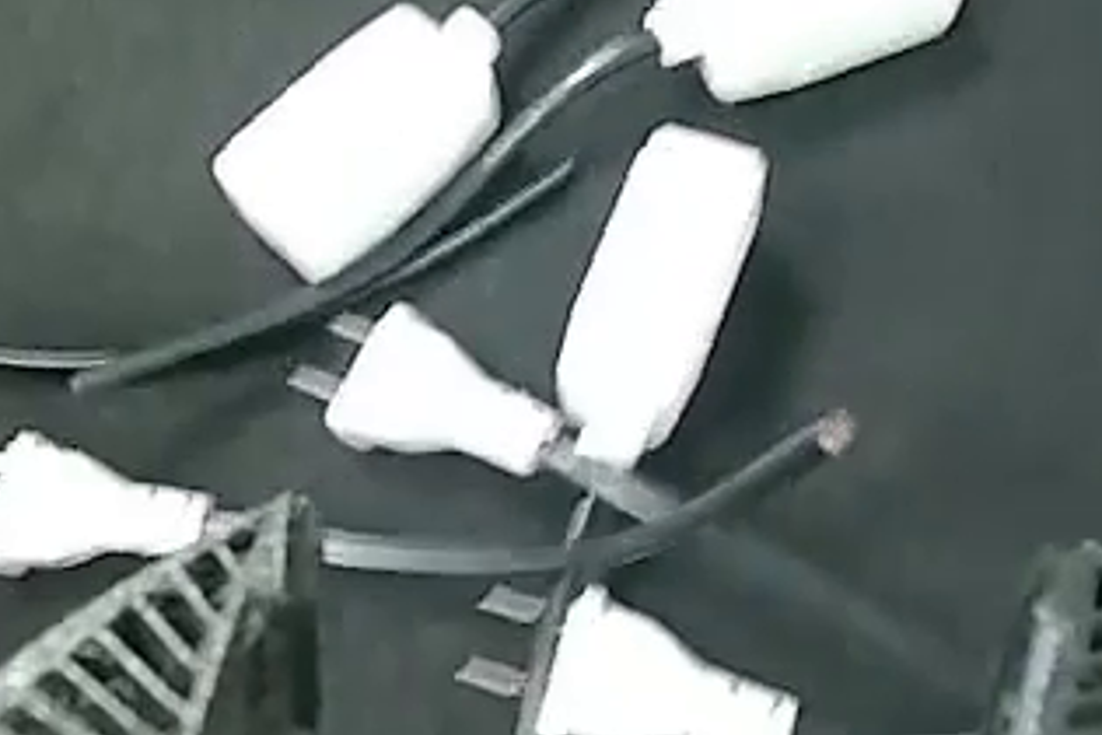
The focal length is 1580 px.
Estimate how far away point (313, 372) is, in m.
0.294
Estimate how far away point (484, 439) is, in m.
0.271
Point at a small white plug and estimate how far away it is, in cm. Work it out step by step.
Location: (61, 509)
Edge pixels: (45, 569), (86, 457)
Apparent span = √((86 - 45)² + (569 - 457)²) = 119 px
Real span ≈ 2.1 cm
Distance from the camera = focal length · real span / apparent span = 1580 · 2.1 / 119 = 27.9 cm
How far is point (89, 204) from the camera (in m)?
0.317
